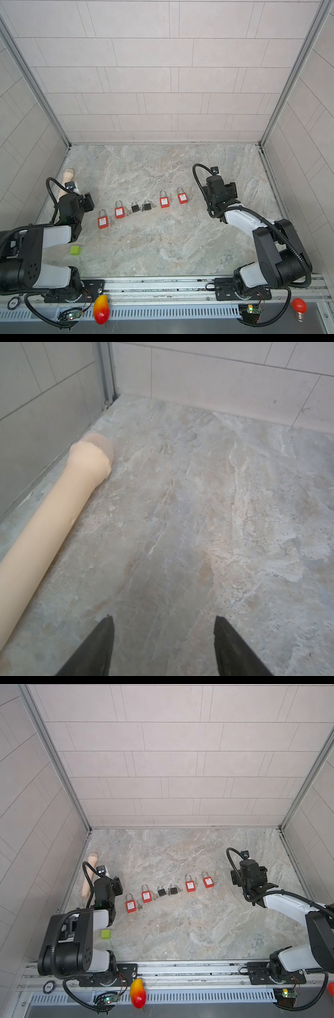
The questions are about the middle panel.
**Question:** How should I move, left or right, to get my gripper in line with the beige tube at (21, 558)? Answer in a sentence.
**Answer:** The beige tube at (21, 558) is positioned to the gripper's left.

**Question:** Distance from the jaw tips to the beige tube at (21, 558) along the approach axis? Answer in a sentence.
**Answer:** Counting only the direction the gripper points, the beige tube at (21, 558) is ahead of the jaw tips by 6.1 centimeters.

